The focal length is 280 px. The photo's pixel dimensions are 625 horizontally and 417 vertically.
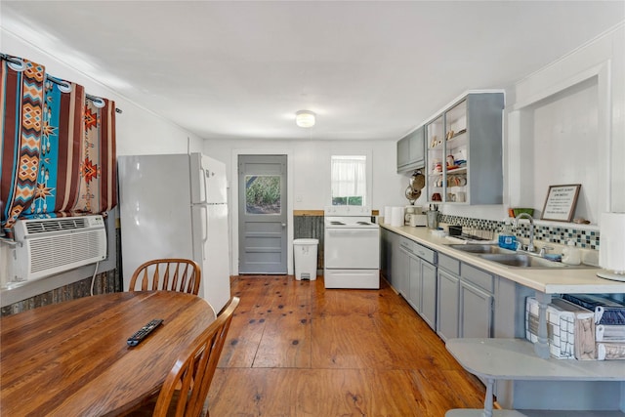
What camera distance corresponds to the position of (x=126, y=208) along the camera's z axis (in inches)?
101

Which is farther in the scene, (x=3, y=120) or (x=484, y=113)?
(x=484, y=113)

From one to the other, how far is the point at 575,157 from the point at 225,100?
296 cm

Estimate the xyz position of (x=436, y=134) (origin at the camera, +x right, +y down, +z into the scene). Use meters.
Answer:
(1.51, -0.91, 3.37)

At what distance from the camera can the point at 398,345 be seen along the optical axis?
7.93 feet

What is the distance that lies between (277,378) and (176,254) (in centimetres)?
142

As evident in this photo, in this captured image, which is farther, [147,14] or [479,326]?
[479,326]

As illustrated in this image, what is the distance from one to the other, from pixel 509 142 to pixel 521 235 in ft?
2.72

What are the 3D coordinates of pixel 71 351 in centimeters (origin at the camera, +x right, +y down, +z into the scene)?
(-90, 53, 103)

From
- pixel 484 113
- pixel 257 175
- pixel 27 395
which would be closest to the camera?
pixel 27 395

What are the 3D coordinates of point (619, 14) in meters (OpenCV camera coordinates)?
(1.67, -1.06, 1.50)

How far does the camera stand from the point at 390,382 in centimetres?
193

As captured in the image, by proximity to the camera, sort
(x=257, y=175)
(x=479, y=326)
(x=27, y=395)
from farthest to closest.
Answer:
(x=257, y=175)
(x=479, y=326)
(x=27, y=395)

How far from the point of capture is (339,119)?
3461mm

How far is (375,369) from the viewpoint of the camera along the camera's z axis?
6.79 ft

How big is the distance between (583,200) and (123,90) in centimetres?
379

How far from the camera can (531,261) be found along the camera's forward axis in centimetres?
203

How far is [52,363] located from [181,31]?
1.74m

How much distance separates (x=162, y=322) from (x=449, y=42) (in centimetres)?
227

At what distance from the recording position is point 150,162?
253cm

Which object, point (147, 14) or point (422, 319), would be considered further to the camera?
point (422, 319)

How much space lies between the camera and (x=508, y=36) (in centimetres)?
169

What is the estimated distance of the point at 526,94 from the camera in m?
2.28
